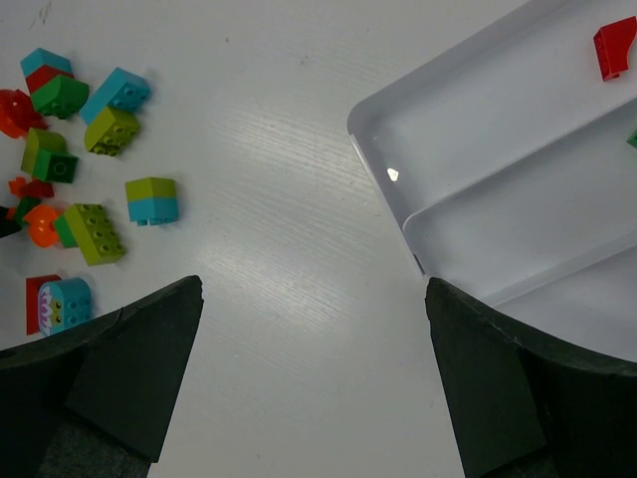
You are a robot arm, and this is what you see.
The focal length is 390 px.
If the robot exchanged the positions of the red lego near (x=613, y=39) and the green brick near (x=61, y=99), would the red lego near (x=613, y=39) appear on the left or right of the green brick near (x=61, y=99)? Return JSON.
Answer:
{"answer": "left"}
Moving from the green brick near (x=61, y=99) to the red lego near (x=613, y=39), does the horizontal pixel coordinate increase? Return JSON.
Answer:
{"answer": "yes"}
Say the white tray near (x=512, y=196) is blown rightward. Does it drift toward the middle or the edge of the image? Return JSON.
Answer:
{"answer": "the edge"}
